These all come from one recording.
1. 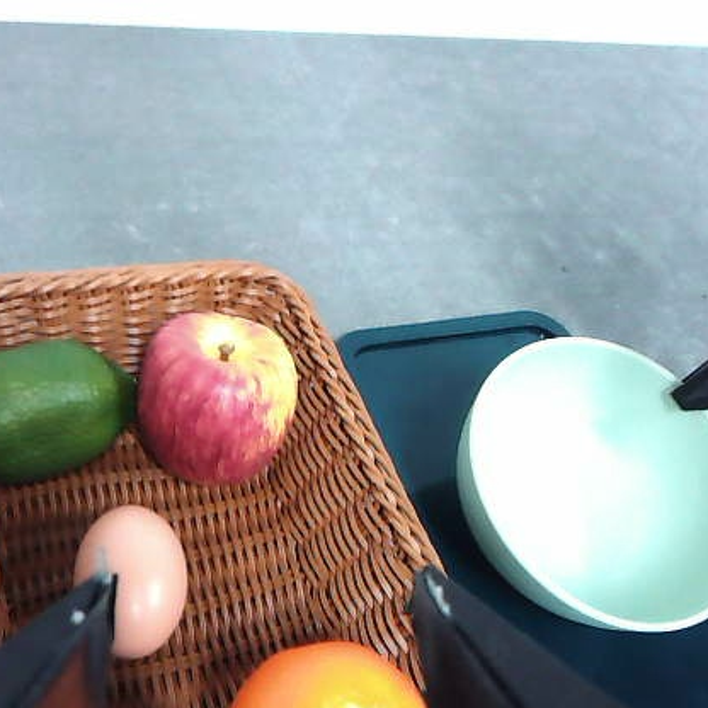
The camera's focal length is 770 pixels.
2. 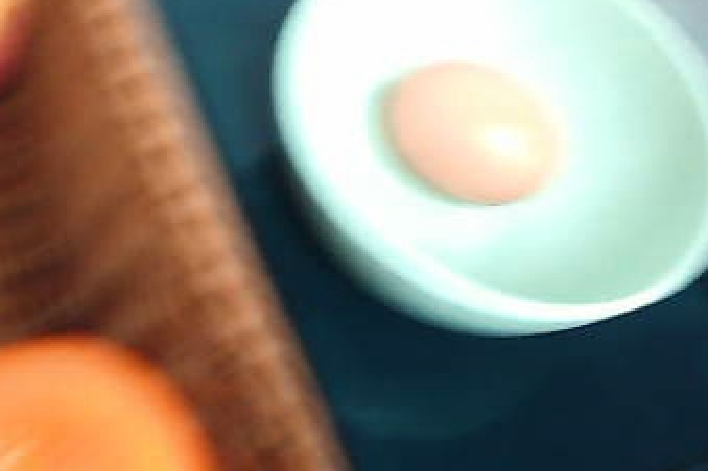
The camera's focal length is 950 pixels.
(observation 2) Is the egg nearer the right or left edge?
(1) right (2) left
(1)
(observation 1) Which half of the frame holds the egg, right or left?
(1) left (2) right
(1)
